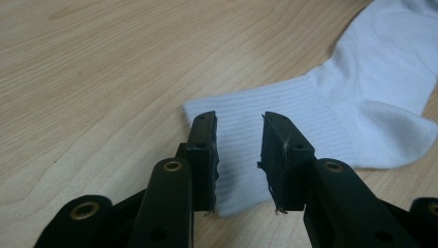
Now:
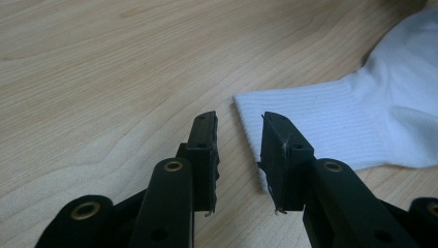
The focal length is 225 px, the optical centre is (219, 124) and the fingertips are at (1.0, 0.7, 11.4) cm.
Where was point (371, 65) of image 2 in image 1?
[338, 56]
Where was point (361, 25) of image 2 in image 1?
[327, 11]
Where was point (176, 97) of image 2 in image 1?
[117, 111]
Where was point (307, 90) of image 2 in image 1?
[268, 90]
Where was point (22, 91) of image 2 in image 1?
out of view
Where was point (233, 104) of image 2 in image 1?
[183, 114]
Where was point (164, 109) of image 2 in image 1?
[104, 125]
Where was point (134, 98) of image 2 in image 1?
[67, 116]
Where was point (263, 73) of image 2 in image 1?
[219, 74]
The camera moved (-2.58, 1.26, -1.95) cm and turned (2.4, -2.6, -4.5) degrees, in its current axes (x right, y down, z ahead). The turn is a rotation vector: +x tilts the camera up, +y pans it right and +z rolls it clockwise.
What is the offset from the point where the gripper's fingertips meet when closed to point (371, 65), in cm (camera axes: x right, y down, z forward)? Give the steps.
In image 1: (338, 56)
Lens distortion: small
With the camera's turn undone = (338, 56) rotated by (-2.4, 2.6, 4.5) degrees = (355, 75)
Shift in x = 355 - 371 = -16 px
Pixels from centre = 355 - 219 = 136 px
Depth = (focal length * move right - pixels from centre * move ahead) / shift = (225 * (-2.58) - 136 * (-1.95)) / (-16) = (-580.5 - (-265.2)) / (-16) = -315.3 / (-16) = 19.7 cm
Right of the camera ~ 13.5 cm
Down from the camera ~ -5.2 cm
From the fingertips = (right, down, depth) - fingertips = (13.5, -5.2, 19.7) - (1.0, 0.7, 11.4) = (12.5, -5.9, 8.3) cm
Between the fingers? no
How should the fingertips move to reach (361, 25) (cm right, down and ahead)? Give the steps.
In image 1: (327, 11)
Lens distortion: small
With the camera's turn undone = (327, 11) rotated by (-2.4, 2.6, 4.5) degrees = (346, 29)
Shift in x = 346 - 361 = -15 px
Pixels from centre = 346 - 219 = 127 px
Depth = (focal length * move right - pixels from centre * move ahead) / shift = (225 * (-2.58) - 127 * (-1.95)) / (-15) = (-580.5 - (-247.65)) / (-15) = -332.85 / (-15) = 22.2 cm
Right of the camera ~ 14.2 cm
Down from the camera ~ -9.8 cm
From the fingertips = (right, down, depth) - fingertips = (14.2, -9.8, 22.2) - (1.0, 0.7, 11.4) = (13.2, -10.5, 10.8) cm
Between the fingers? no
